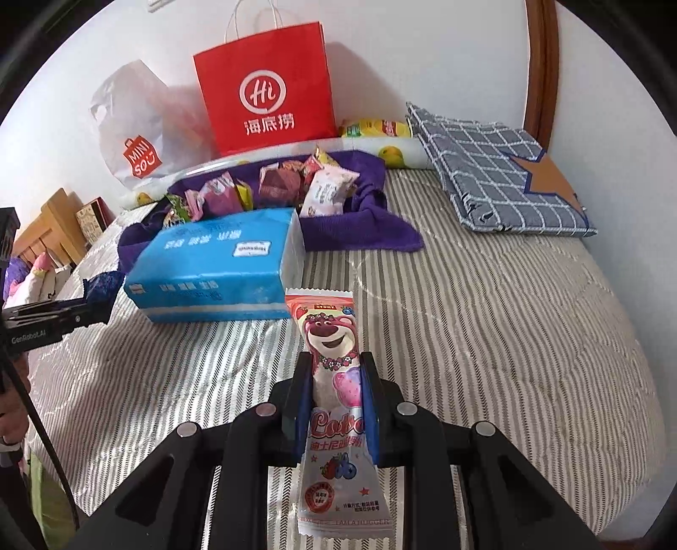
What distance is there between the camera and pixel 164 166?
1.286ft

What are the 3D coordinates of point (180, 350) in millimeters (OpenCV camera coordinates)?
(-132, 49, 192)

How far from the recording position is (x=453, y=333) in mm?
186

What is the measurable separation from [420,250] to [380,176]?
0.15 meters

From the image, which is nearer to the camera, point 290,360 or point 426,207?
point 290,360

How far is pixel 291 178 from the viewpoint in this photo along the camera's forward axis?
0.891 feet

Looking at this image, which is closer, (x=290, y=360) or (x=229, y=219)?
(x=290, y=360)

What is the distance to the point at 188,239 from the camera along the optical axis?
0.20 meters

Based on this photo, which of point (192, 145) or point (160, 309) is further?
point (192, 145)

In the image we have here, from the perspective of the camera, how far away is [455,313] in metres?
0.20

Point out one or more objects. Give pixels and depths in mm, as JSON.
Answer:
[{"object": "long pink bear-print snack stick", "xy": [332, 381], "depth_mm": 104}, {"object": "folded grey checked cloth", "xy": [499, 169], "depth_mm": 304}]

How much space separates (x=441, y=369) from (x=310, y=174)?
0.820ft

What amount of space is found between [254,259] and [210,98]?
0.40 metres

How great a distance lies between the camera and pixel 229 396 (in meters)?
0.16

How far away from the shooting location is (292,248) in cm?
20.0

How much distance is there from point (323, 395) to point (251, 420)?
3.7 cm

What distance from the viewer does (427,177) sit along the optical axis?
0.37 m

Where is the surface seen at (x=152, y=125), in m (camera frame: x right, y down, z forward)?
(-0.341, -0.316, 0.319)
